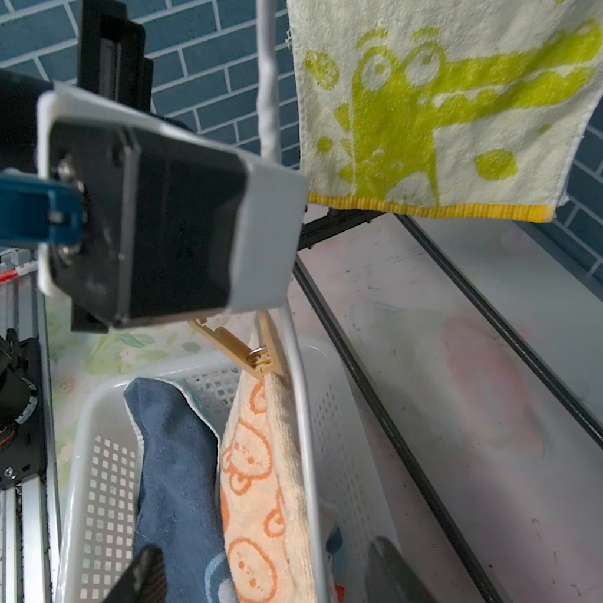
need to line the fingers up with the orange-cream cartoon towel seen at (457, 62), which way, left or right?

Right.

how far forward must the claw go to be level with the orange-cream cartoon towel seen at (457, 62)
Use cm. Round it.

29 cm.

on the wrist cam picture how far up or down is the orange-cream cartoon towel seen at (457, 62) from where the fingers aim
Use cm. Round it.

12 cm up.

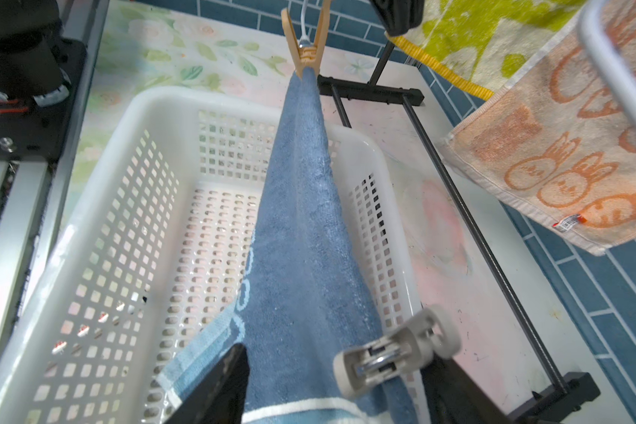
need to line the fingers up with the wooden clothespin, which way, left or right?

Left.

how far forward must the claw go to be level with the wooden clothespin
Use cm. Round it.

16 cm.

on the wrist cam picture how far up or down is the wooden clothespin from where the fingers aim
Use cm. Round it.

10 cm up.

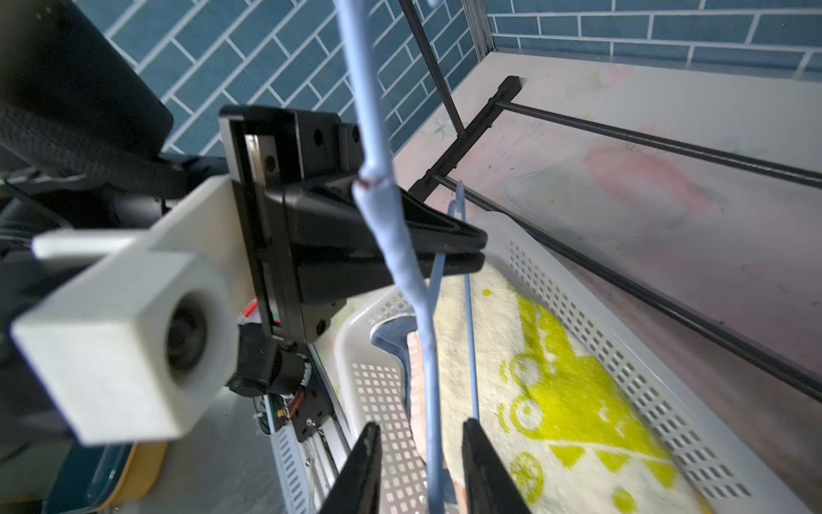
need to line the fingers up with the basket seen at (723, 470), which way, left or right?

Right.

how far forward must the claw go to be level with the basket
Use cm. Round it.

5 cm.

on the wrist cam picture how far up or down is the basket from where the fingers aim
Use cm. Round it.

11 cm down.

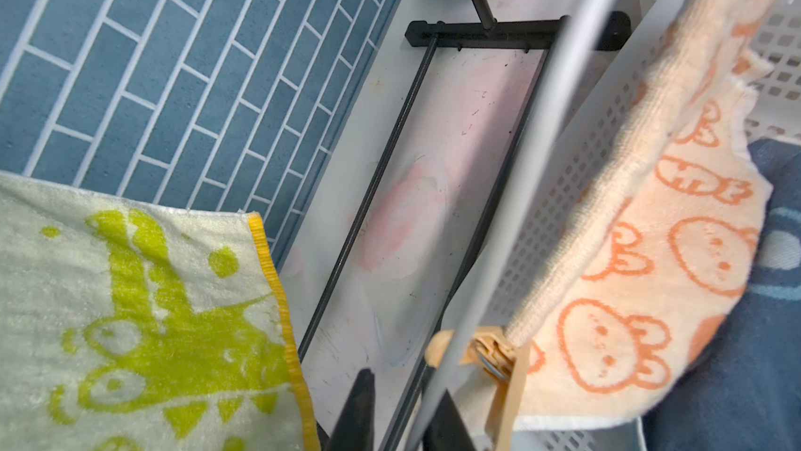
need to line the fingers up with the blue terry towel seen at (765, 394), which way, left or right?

Right.

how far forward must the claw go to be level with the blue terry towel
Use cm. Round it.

5 cm.

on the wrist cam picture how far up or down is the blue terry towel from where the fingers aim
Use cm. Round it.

8 cm down.

